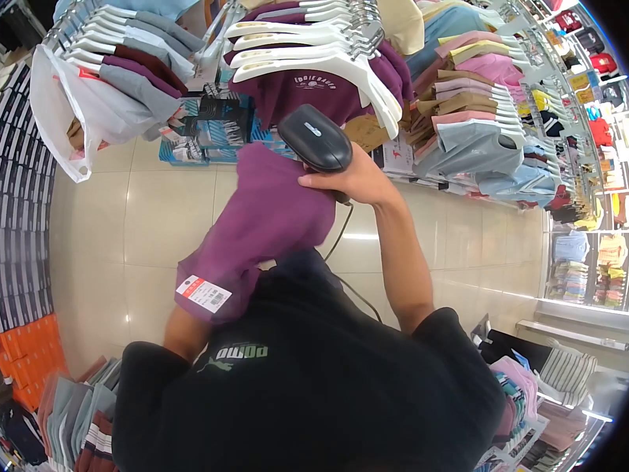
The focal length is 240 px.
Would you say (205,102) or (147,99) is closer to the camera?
(147,99)

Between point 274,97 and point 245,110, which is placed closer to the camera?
point 274,97

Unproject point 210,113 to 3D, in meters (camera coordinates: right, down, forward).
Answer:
(-0.441, -0.535, 0.882)

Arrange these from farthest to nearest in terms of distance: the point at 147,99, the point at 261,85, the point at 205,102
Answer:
the point at 205,102
the point at 261,85
the point at 147,99

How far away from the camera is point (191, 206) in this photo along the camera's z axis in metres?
1.40

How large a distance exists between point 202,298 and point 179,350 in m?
0.12

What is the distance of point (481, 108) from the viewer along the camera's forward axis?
20.91 inches

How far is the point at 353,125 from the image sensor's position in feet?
2.84

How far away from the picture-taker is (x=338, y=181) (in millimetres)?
304

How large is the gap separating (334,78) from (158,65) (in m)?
0.42

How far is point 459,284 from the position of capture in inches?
70.13

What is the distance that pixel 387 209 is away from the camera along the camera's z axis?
0.34 metres

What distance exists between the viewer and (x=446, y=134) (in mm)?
588

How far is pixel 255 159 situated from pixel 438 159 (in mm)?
710

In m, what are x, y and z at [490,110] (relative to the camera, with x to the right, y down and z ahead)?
(0.568, -0.386, 0.530)

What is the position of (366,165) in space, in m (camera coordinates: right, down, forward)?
(0.070, -0.093, 0.307)

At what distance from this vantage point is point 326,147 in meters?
0.28

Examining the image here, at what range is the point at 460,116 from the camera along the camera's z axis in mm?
570

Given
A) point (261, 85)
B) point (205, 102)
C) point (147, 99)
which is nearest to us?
point (147, 99)

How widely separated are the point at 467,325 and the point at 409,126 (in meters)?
1.98

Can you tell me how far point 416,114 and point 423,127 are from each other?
84 mm

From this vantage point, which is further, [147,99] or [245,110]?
[245,110]

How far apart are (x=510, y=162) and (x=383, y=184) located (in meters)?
0.80
